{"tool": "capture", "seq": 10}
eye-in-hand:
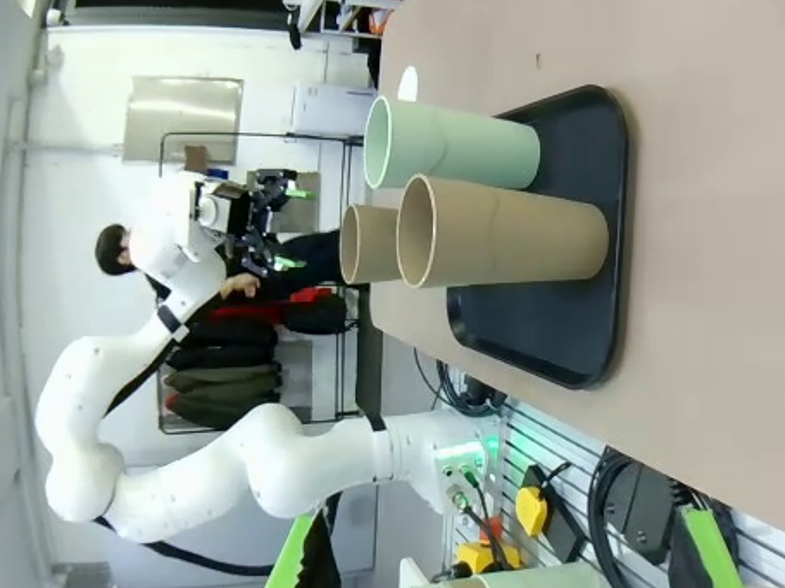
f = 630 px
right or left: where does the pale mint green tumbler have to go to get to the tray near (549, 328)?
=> Right.
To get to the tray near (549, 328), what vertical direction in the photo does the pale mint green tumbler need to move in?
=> Down.
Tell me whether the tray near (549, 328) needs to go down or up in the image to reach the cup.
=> Up.
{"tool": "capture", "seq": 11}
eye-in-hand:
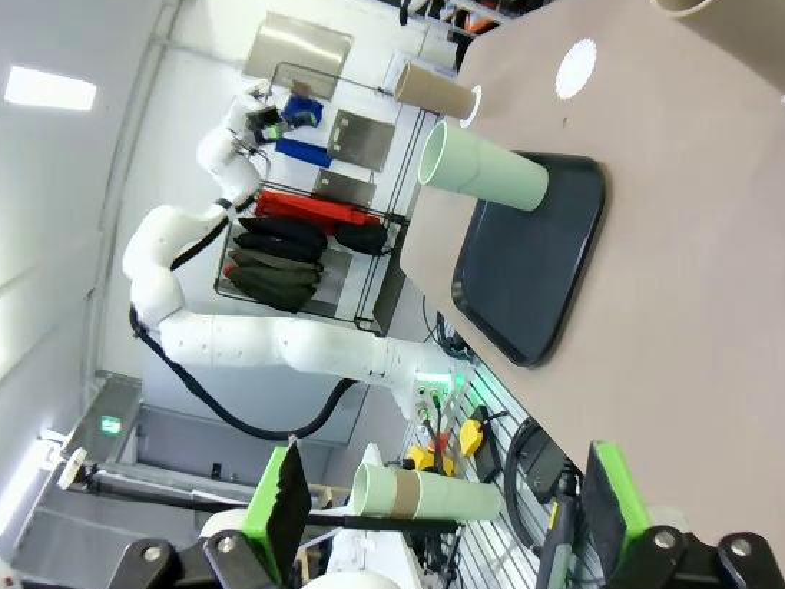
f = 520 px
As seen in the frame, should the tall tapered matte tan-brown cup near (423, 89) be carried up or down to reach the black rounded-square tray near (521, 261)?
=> Down.
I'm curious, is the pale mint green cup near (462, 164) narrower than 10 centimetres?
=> Yes.
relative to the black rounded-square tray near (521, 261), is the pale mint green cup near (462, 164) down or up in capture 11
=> Up.
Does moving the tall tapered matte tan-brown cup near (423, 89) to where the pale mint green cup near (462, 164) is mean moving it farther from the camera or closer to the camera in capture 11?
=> Closer.
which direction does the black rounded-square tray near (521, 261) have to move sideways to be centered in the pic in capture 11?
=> Left.
